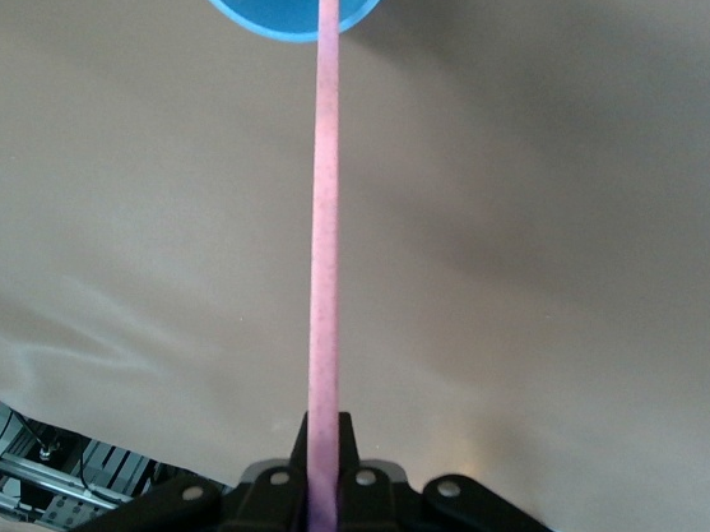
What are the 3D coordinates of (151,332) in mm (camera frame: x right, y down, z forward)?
(-205, 67, 500)

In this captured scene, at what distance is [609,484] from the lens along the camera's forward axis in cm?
52.8

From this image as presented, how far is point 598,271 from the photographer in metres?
0.34

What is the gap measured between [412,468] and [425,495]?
518 mm

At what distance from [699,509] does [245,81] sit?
62.4cm

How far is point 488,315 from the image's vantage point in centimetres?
39.0

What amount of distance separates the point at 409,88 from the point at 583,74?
9.2 centimetres

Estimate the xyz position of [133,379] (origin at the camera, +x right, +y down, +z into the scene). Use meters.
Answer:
(-0.255, 0.131, 0.572)

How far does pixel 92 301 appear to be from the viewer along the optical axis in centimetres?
48.3

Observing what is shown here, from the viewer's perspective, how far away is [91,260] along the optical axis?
441mm

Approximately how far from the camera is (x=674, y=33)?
23.4 centimetres

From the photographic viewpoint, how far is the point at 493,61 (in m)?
0.26

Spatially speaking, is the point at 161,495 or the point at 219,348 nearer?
the point at 161,495

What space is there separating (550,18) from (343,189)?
0.16m

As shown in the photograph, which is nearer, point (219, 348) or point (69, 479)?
point (219, 348)

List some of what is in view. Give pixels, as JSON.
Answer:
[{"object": "chopstick", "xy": [324, 234]}]

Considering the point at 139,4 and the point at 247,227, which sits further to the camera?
the point at 247,227

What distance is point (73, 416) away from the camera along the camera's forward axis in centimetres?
65.7
